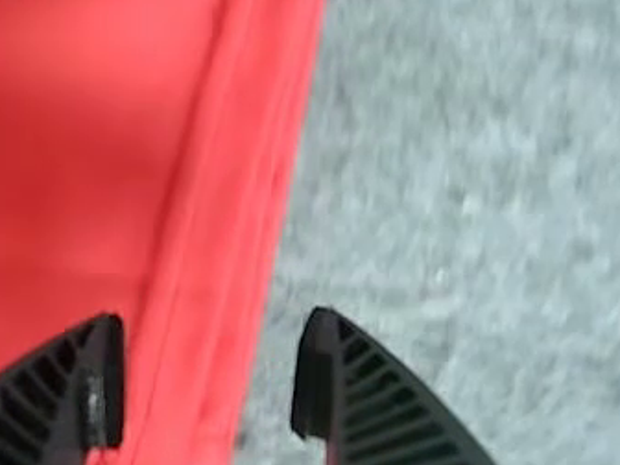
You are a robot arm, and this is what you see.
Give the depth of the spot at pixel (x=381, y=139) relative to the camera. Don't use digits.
Twenty centimetres.

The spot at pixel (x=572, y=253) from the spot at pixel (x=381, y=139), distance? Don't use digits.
Five centimetres.

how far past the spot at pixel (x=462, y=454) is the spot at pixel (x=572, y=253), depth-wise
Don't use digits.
Ten centimetres.

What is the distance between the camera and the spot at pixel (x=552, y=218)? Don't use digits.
Twenty centimetres.

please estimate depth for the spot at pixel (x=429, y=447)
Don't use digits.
Ten centimetres.

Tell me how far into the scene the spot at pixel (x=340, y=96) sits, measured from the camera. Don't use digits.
Nineteen centimetres.

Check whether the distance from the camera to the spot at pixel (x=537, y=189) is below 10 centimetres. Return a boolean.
False

